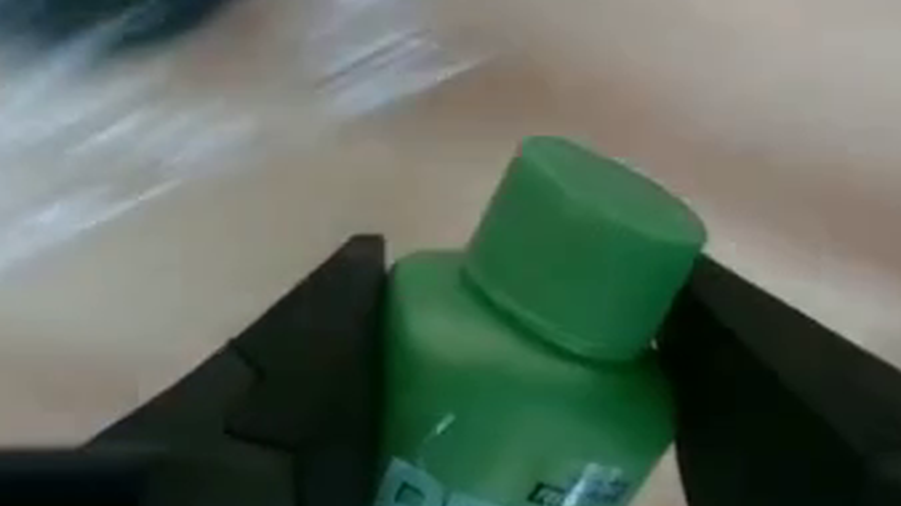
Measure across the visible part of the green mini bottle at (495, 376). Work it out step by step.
True span ≈ 2.8 cm
Opposite edges: (388, 360), (670, 404)
Span in the image = sqrt((670 - 388)^2 + (404 - 360)^2) = 285 px
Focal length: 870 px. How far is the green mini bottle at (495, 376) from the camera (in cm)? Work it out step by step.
Depth = focal length * true span / span in the image = 870 * 2.8 / 285 = 8.5 cm
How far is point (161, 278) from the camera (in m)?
0.15
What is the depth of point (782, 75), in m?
0.16
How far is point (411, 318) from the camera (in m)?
0.08
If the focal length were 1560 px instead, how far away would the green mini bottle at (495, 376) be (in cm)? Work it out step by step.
Depth = focal length * true span / span in the image = 1560 * 2.8 / 285 = 15.3 cm
